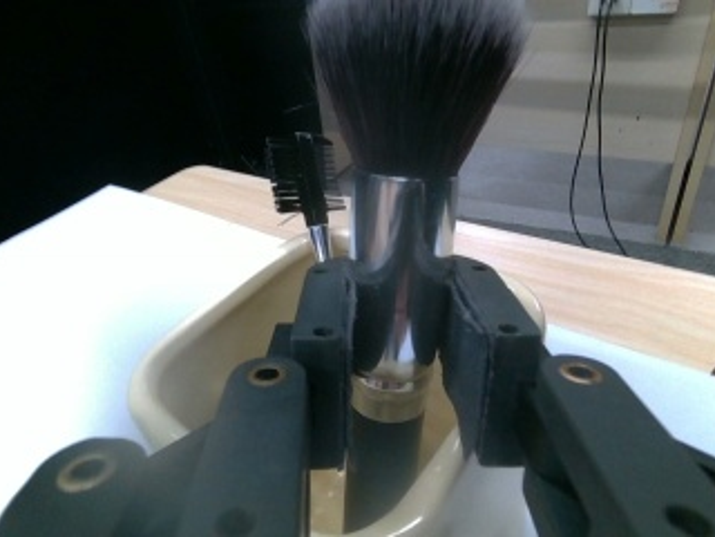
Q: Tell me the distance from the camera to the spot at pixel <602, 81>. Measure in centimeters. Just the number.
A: 115.4
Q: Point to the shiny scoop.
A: No shiny scoop in this image
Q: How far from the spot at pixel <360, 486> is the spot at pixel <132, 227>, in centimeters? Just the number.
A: 38.2
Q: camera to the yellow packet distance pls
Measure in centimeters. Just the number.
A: Yellow packet not found
